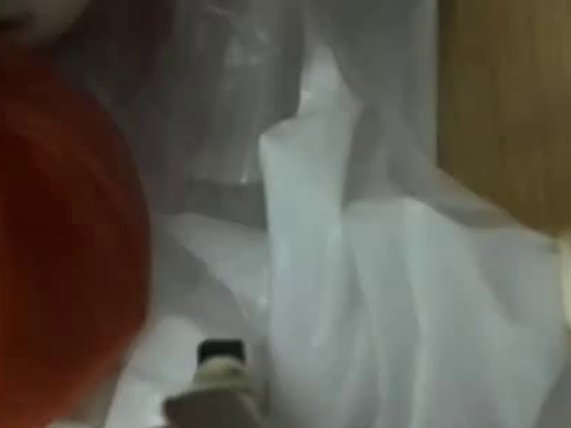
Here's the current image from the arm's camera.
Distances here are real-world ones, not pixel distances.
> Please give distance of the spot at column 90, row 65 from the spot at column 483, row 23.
Approximately 0.075 metres.
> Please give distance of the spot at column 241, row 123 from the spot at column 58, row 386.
Approximately 0.064 metres.
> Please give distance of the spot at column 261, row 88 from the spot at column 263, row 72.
Approximately 0.003 metres.
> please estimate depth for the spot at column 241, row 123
0.200 metres from the camera.
